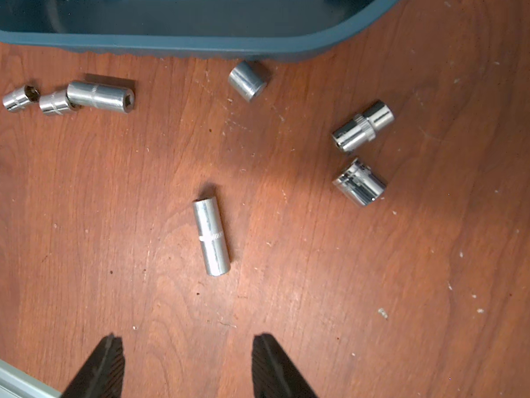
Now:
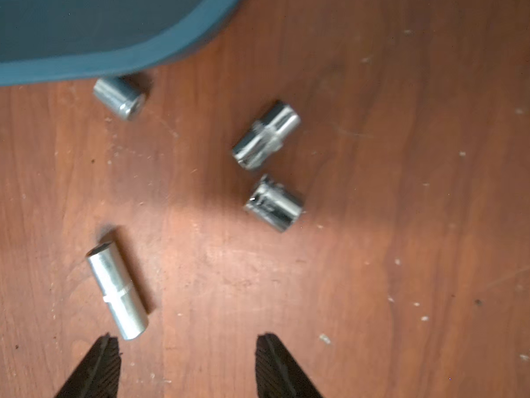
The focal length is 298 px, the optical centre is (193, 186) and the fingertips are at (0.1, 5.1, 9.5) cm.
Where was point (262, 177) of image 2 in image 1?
[353, 160]
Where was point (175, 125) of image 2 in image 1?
[284, 111]
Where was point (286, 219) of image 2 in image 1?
[368, 196]
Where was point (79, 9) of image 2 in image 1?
[227, 15]
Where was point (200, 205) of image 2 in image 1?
[292, 179]
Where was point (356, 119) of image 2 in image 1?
[441, 127]
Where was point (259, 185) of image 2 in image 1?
[350, 166]
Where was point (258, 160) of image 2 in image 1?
[353, 144]
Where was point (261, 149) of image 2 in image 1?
[357, 136]
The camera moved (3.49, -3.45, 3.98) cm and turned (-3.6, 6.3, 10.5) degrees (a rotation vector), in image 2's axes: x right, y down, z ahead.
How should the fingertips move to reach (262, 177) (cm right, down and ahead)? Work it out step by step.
In image 1: (353, 160)
Lens distortion: small
Corrected for the turn = (353, 160) rotated by (3.6, -6.3, -10.5) degrees = (306, 118)
Shift in y = 118 - 177 = -59 px
Pixels from centre = 118 - 186 = -68 px
Depth = (focal length * move down - pixels from centre * move ahead) / shift = (298 * (-3.45) - (-68) * 3.98) / (-59) = (-1028.1 - (-270.64)) / (-59) = -757.46 / (-59) = 12.8 cm
Right of the camera = (x - centre x) * depth / focal length = (262 - 193) * 12.8 / 298 = 3.0 cm
Down from the camera = (y - centre y) * depth / focal length = (177 - 186) * 12.8 / 298 = -0.4 cm
Offset = (right, down, depth) - fingertips = (3.0, -0.4, 12.8) - (0.1, 5.1, 9.5) = (2.9, -5.5, 3.3) cm
Would the fingertips close on that exact spot? no
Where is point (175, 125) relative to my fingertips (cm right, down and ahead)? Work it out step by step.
In image 1: (284, 111)
Lens distortion: small
Corrected for the turn = (284, 111) rotated by (3.6, -6.3, -10.5) degrees = (234, 81)
Shift in x = 234 - 175 = 59 px
Pixels from centre = 234 - 193 = 41 px
Depth = (focal length * move right - pixels from centre * move ahead) / shift = (298 * 3.49 - 41 * 3.98) / 59 = (1040.02 - 163.18) / 59 = 876.84 / 59 = 14.9 cm
Right of the camera = (x - centre x) * depth / focal length = (175 - 193) * 14.9 / 298 = -0.9 cm
Down from the camera = (y - centre y) * depth / focal length = (125 - 186) * 14.9 / 298 = -3.0 cm
Offset = (right, down, depth) - fingertips = (-0.9, -3.0, 14.9) - (0.1, 5.1, 9.5) = (-1.0, -8.1, 5.4) cm
Would the fingertips close on that exact spot? no
